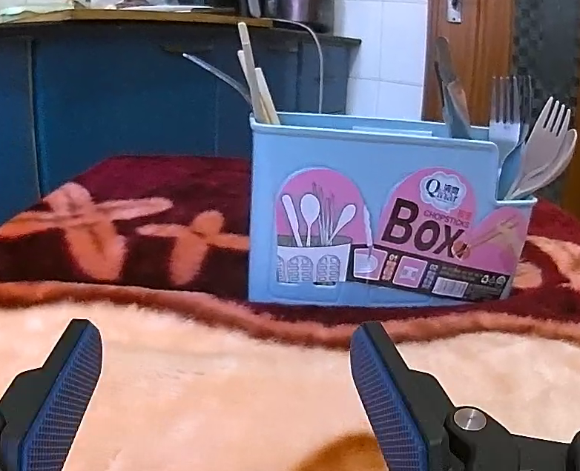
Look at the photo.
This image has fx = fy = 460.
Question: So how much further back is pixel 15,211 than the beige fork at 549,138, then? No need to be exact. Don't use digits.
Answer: Fifteen inches

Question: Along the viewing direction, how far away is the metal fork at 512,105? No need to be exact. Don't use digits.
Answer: Eleven inches

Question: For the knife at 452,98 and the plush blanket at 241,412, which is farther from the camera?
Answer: The knife

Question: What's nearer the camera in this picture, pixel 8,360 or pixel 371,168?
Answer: Pixel 8,360

